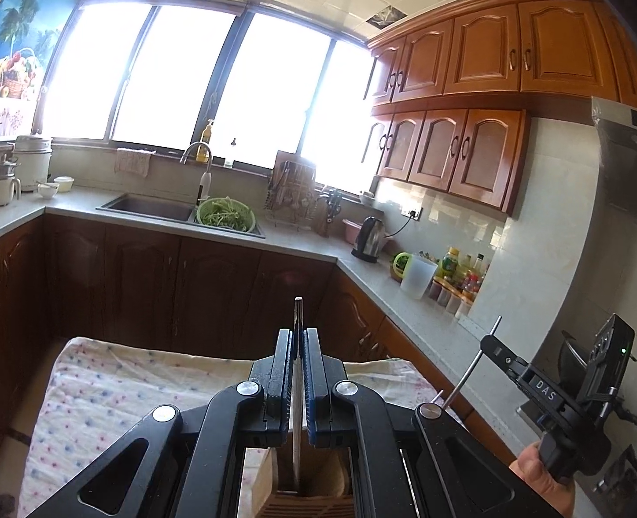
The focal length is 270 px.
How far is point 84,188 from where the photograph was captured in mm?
1108

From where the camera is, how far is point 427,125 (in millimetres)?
1205

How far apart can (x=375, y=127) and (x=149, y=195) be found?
1.503 meters

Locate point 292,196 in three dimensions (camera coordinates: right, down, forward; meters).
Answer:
(-0.141, -0.356, 1.509)

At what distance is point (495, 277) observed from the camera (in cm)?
85.7

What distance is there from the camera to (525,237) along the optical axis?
753mm

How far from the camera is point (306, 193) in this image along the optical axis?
153.5cm

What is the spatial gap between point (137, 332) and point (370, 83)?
6.705 ft

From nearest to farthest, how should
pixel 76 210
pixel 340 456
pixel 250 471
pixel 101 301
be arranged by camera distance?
pixel 340 456, pixel 250 471, pixel 76 210, pixel 101 301

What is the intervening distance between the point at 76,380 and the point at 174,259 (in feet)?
2.708

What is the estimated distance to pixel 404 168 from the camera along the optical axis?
4.431ft

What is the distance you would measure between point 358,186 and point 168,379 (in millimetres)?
1882

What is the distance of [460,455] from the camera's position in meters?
0.048

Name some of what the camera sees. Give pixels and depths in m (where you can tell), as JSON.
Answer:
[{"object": "wooden holder", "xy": [303, 502]}, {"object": "thin metal utensil", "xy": [297, 397]}, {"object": "dish rack", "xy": [293, 193], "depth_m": 1.506}, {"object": "plastic jug", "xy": [418, 278], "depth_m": 1.073}, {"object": "kitchen counter", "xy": [395, 294], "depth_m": 1.058}, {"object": "green colander", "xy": [225, 214], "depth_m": 1.316}]

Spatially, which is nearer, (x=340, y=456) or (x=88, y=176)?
(x=340, y=456)

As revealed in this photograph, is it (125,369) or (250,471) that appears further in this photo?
(125,369)

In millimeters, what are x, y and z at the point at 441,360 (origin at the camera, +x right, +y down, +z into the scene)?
(344, 272, 656)

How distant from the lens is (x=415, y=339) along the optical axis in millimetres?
762
